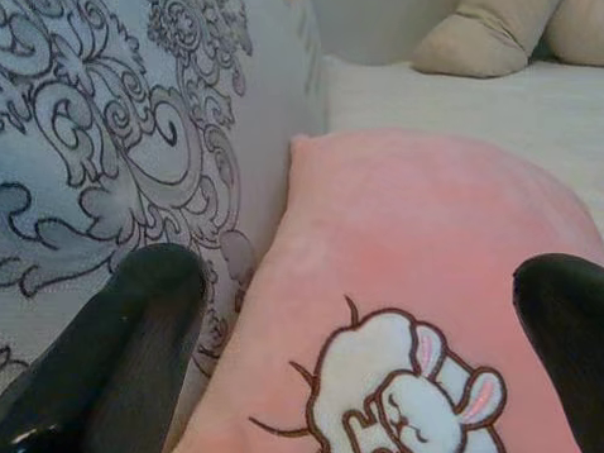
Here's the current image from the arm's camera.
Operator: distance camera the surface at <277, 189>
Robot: ~37.8 centimetres
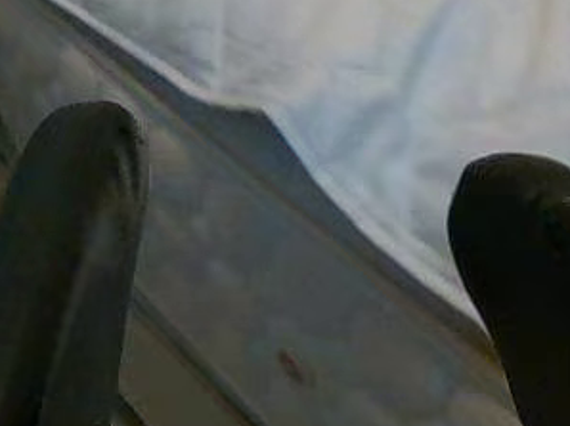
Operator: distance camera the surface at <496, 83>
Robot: ~38.4 centimetres
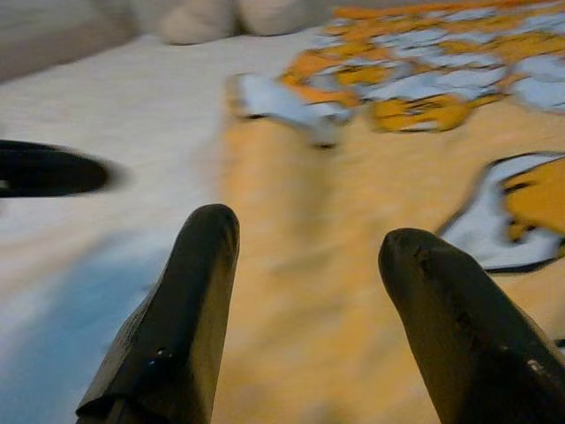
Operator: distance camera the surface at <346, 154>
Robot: ~35.0 centimetres
